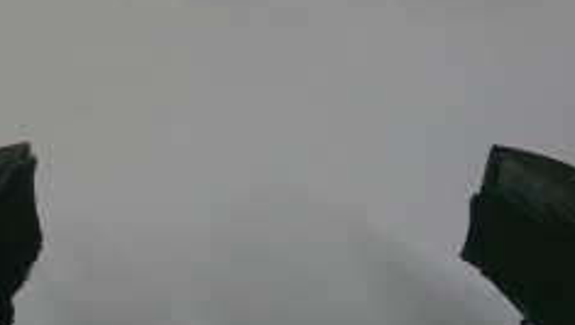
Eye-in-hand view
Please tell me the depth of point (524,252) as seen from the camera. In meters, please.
~0.08 m
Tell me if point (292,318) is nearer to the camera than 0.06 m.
no
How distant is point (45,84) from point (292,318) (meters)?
~0.14 m
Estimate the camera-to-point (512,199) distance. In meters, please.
~0.08 m
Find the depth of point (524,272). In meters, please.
~0.08 m
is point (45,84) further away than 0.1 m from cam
yes
